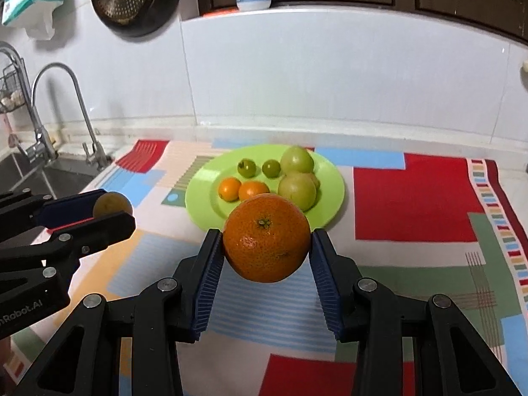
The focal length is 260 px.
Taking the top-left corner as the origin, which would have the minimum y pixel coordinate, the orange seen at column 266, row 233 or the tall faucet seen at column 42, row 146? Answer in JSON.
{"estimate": "the tall faucet"}

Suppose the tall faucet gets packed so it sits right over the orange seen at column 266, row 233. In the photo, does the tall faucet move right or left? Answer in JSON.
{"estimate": "right"}

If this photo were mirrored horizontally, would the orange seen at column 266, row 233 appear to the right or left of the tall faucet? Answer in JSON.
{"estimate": "left"}

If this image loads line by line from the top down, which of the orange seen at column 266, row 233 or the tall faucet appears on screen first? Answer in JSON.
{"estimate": "the tall faucet"}

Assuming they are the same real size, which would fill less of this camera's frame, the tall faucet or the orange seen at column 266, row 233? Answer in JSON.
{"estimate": "the tall faucet"}

